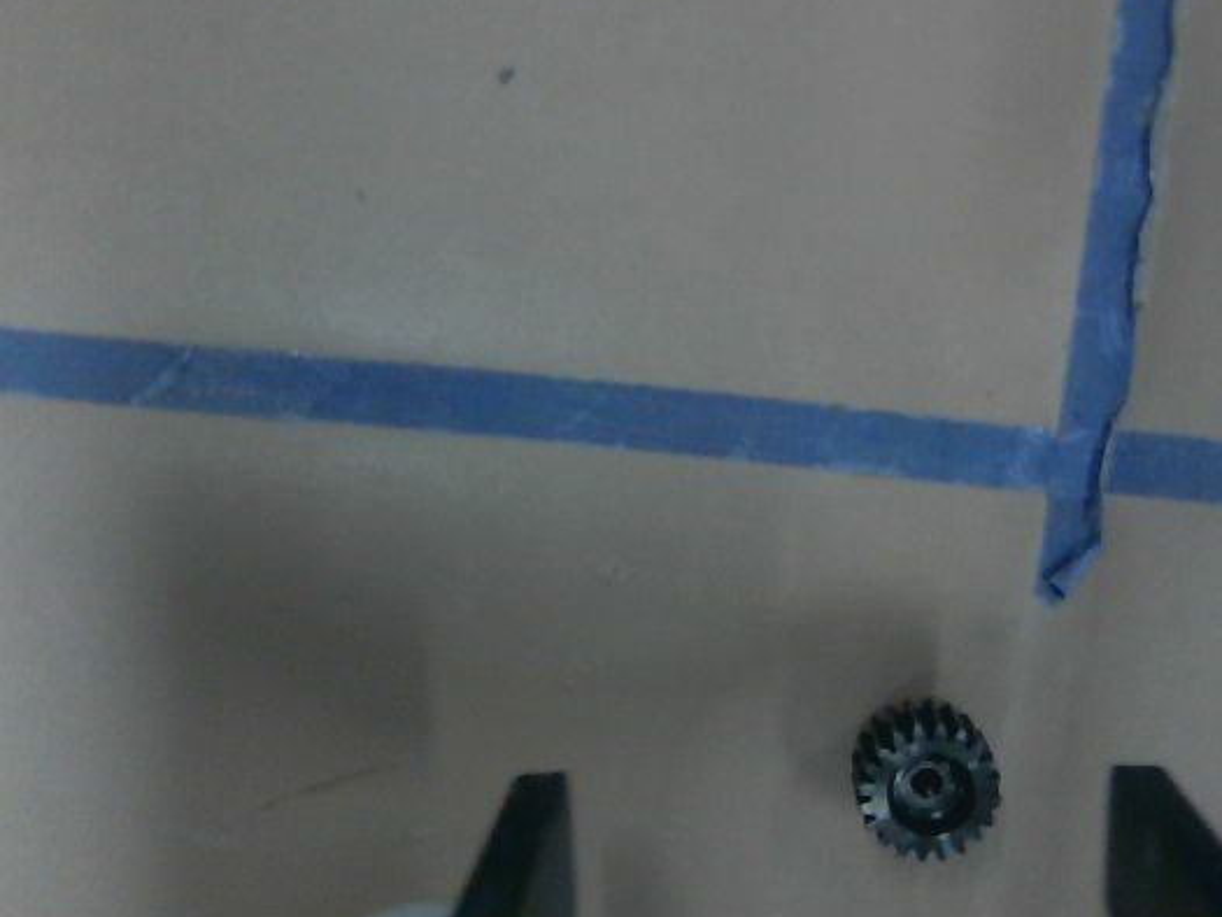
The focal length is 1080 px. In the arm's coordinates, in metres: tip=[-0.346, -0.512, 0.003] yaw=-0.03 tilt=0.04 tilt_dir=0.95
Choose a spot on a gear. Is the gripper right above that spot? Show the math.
Gear: at (922, 762)
Going straight down, the gripper lands at: (828, 777)
Error right in the picture: about 0.014 m
Error up in the picture: about 0.006 m
Picture right, in the arm's axes = (cos(yaw), sin(yaw)) = (cos(-0.03), sin(-0.03)) = (1.000, -0.030)
Picture up, in the arm's axes = (-sin(yaw), cos(yaw)) = (0.030, 1.000)
Move = error right * picture right + error up * picture up = 0.014 * (1.000, -0.030) + 0.006 * (0.030, 1.000) = (0.014, 0.006) m
Goal = tip + move = (-0.346, -0.512) + (0.014, 0.006) = (-0.332, -0.506) m
Distance to move = sqrt(0.014^2 + 0.006^2) = 0.015 m
Lined up (within 0.02 m)? 0.015 < 0.02, so yes
